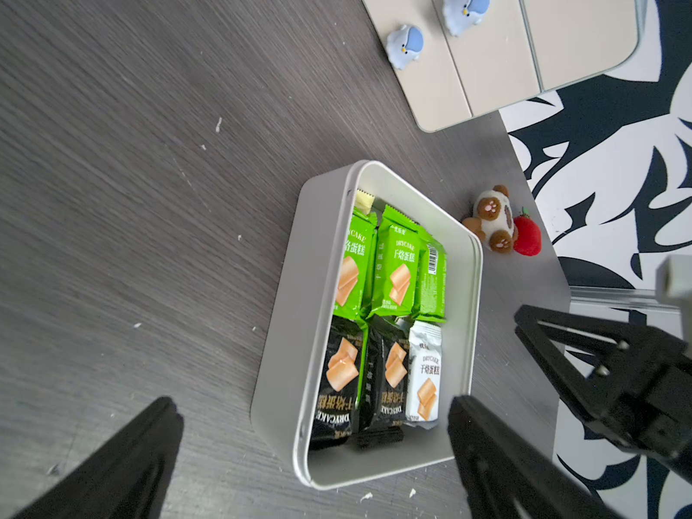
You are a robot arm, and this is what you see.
(1) Imagine wiping the image blank with a sideways stroke beginning at the right border. Does the brown-and-white plush toy vanish ahead of the centre point?
Solution: yes
(2) To tow the brown-and-white plush toy toward the nearer side edge of the picture, do you pull it left?
Solution: no
